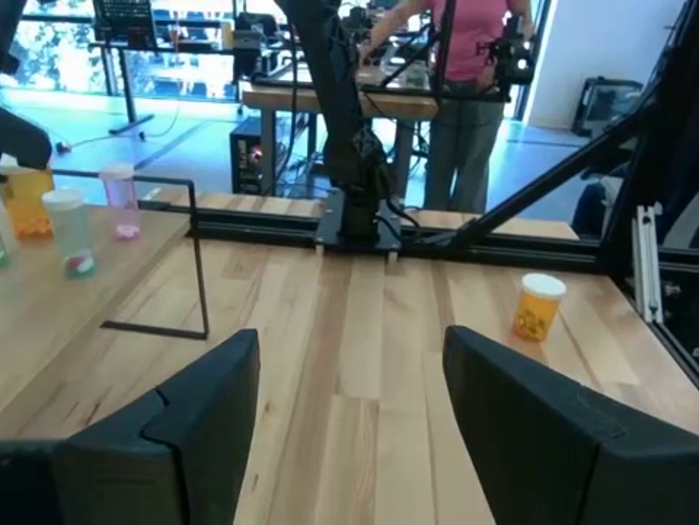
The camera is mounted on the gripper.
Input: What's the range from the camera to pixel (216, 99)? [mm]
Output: 4302 millimetres.
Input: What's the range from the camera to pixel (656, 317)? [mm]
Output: 623 millimetres.
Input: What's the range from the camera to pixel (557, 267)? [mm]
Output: 720 millimetres.
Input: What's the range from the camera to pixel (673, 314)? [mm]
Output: 737 millimetres.
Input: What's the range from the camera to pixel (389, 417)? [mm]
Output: 435 millimetres.
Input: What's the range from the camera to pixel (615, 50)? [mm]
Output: 4684 millimetres.
